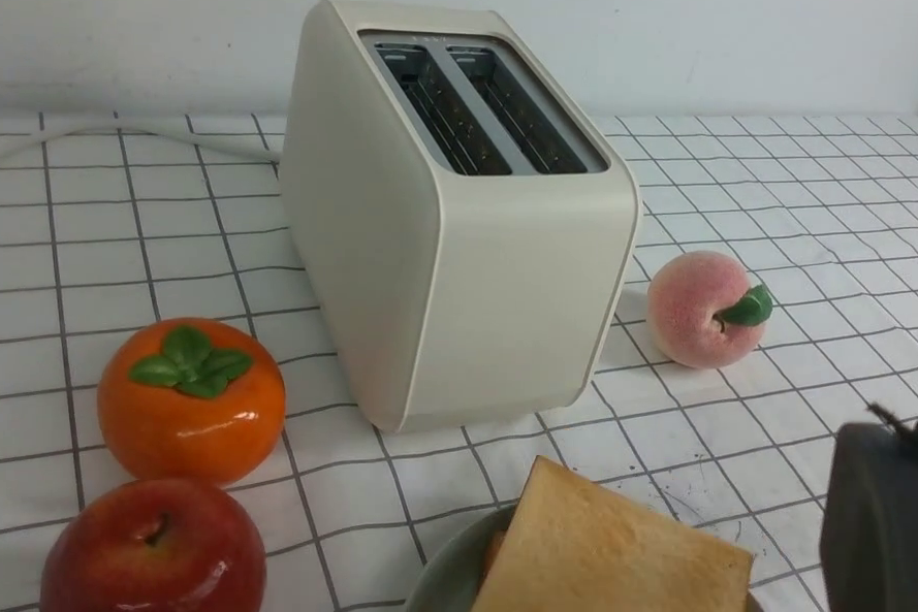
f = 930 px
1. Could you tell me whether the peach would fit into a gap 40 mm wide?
No
